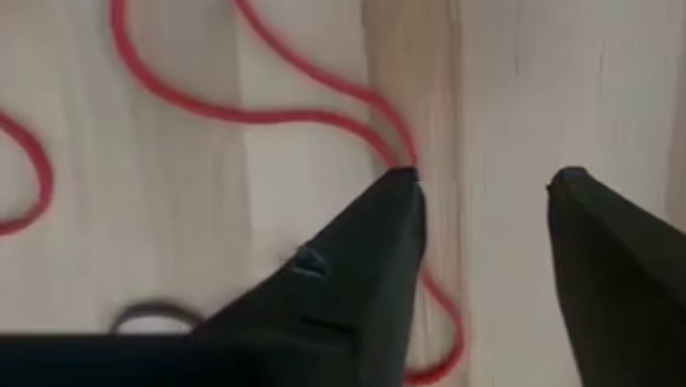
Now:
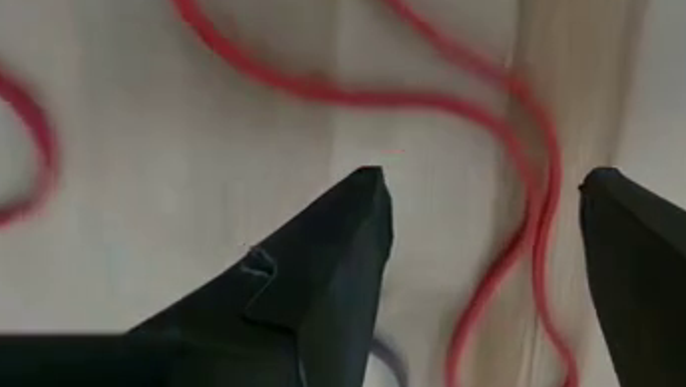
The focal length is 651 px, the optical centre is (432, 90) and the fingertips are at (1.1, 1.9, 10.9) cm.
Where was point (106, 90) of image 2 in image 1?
[82, 127]
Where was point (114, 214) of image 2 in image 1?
[94, 217]
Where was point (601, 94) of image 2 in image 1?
[439, 98]
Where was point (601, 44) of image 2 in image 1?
[432, 62]
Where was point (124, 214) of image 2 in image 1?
[101, 216]
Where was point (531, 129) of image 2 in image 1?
[392, 129]
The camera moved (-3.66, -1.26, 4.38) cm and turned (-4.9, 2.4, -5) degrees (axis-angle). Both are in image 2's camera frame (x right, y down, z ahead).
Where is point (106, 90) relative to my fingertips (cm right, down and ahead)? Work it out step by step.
Match in image 1: (82, 127)
Lens distortion: small
Without the rotation = (82, 127) rotated by (4.9, -2.4, 5) degrees = (46, 39)
Parallax in x = 46 - 106 = -60 px
Pixels from centre = 46 - 432 = -386 px
Depth = (focal length * move right - pixels from centre * move ahead) / parallax = (651 * (-3.66) - (-386) * 4.38) / (-60) = (-2382.66 - (-1690.68)) / (-60) = -691.98 / (-60) = 11.5 cm
Right of the camera = (x - centre x) * depth / focal length = (106 - 432) * 11.5 / 651 = -5.8 cm
Down from the camera = (y - centre y) * depth / focal length = (90 - 90) * 11.5 / 651 = 0.0 cm
From the fingertips = (right, down, depth) - fingertips = (-5.8, 0.0, 11.5) - (1.1, 1.9, 10.9) = (-6.9, -1.9, 0.6) cm
Between the fingers? no
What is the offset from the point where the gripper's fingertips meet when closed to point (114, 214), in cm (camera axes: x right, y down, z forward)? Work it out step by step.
Match in image 1: (94, 217)
Lens distortion: small
Without the rotation = (94, 217) rotated by (4.9, -2.4, 5) degrees = (55, 131)
Parallax in y = 131 - 214 = -83 px
Pixels from centre = 131 - 90 = 41 px
Depth = (focal length * move down - pixels from centre * move ahead) / parallax = (651 * (-1.26) - 41 * 4.38) / (-83) = (-820.26 - 179.58) / (-83) = -999.84 / (-83) = 12.0 cm
Right of the camera = (x - centre x) * depth / focal length = (114 - 432) * 12.0 / 651 = -5.9 cm
Down from the camera = (y - centre y) * depth / focal length = (214 - 90) * 12.0 / 651 = 2.3 cm
From the fingertips = (right, down, depth) - fingertips = (-5.9, 2.3, 12.0) - (1.1, 1.9, 10.9) = (-7.0, 0.4, 1.1) cm
Between the fingers? no
